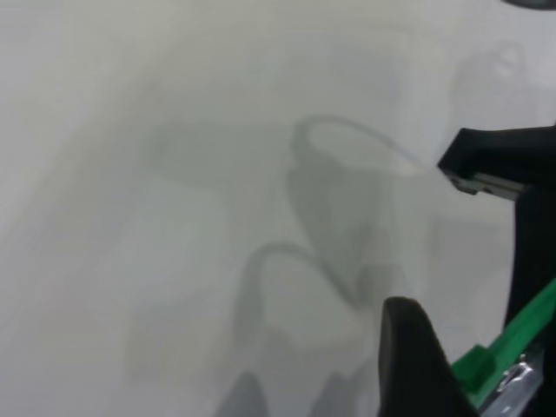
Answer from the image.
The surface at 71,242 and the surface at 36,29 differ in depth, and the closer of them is the surface at 71,242.
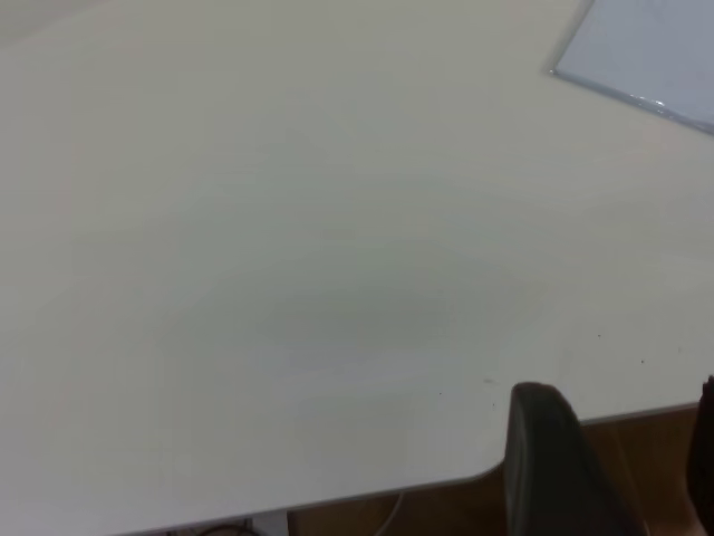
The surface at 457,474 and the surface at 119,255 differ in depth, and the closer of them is the surface at 457,474.
